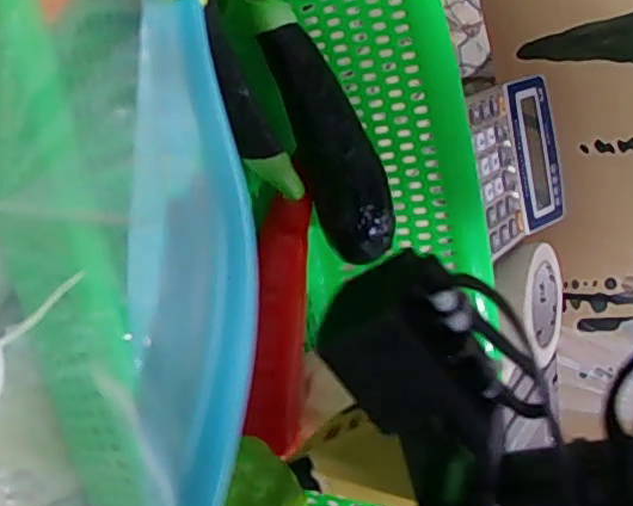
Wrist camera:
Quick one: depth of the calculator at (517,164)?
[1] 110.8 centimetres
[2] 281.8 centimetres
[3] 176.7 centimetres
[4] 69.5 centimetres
4

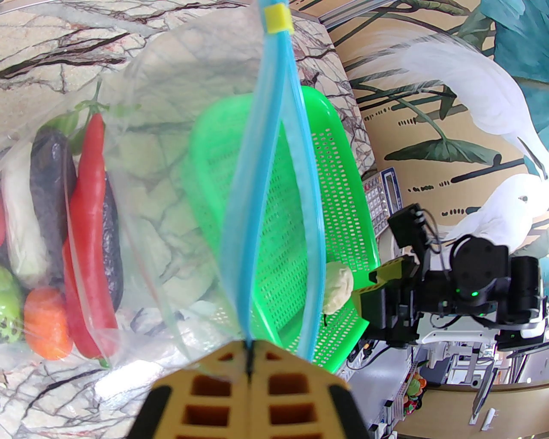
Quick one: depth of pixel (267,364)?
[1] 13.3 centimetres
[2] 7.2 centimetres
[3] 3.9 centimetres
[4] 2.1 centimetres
2

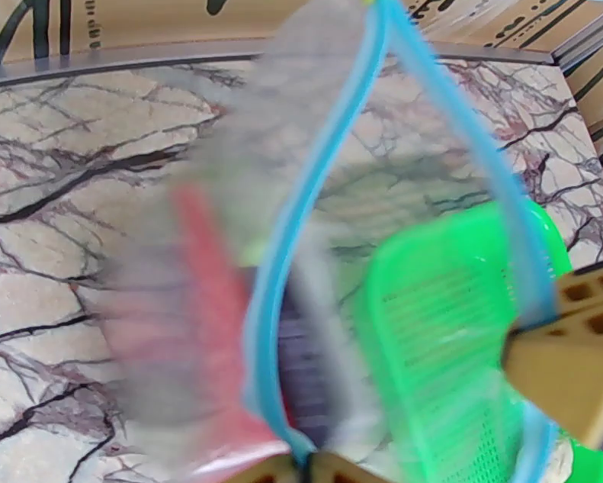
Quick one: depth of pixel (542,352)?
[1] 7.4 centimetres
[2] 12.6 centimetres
2

